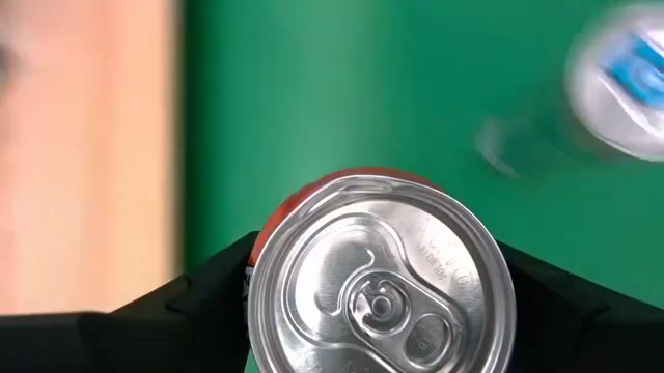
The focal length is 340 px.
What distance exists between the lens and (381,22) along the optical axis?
0.267 metres

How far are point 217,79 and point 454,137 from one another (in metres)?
0.199

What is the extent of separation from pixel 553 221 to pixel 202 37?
307 mm

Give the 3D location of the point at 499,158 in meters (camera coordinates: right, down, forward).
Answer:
(0.123, -0.024, 0.250)

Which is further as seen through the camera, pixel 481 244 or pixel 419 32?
pixel 419 32

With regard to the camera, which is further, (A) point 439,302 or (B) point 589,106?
(B) point 589,106

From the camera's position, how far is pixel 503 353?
0.067 meters

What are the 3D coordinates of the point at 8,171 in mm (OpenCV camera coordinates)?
(-259, -15, 264)

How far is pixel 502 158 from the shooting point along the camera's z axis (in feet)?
0.817

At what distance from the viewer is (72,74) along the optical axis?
0.256 meters

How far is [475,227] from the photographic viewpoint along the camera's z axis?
75 millimetres

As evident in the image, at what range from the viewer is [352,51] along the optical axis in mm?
270

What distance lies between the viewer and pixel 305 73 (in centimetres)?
27.6

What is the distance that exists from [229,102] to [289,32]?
7.7 centimetres

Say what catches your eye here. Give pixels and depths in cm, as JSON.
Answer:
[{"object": "red can", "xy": [379, 285], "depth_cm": 7.1}]

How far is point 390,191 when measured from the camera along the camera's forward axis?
0.258ft

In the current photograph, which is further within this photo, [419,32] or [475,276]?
[419,32]

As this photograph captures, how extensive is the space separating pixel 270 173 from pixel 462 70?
17.1 centimetres
